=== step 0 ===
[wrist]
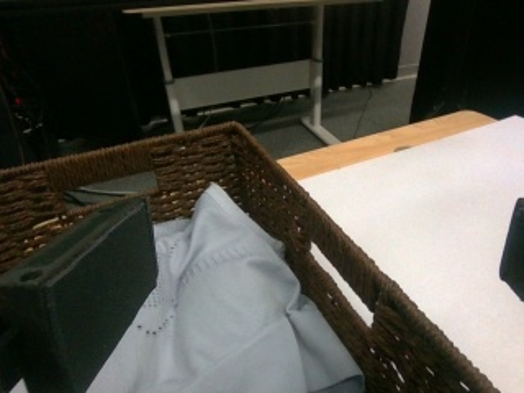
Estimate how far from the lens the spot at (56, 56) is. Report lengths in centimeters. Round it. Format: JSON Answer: {"answer_cm": 155}
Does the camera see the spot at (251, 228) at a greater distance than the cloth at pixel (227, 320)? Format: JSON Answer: {"answer": true}
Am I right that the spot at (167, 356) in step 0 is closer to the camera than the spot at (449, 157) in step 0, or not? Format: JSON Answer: {"answer": true}
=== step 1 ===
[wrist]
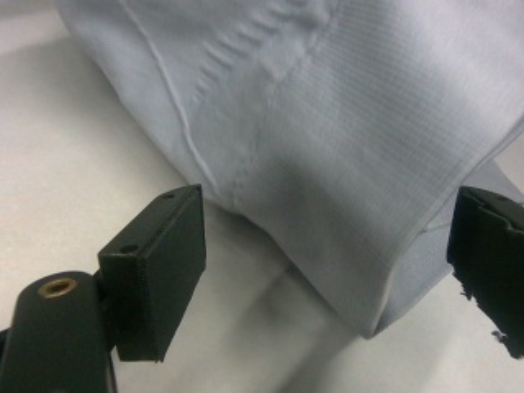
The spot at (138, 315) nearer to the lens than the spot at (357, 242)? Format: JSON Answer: {"answer": true}
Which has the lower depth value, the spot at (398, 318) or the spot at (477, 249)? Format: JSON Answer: {"answer": "spot at (477, 249)"}
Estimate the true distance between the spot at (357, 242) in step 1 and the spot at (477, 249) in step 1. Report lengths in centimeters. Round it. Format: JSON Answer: {"answer_cm": 3}
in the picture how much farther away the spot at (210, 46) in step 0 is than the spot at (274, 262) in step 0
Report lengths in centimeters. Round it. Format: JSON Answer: {"answer_cm": 142}
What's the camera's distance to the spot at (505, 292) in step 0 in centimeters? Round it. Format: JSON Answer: {"answer_cm": 31}
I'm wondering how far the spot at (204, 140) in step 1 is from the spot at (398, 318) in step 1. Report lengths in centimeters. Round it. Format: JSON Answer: {"answer_cm": 10}
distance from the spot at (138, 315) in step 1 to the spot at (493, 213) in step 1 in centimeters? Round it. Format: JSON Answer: {"answer_cm": 8}
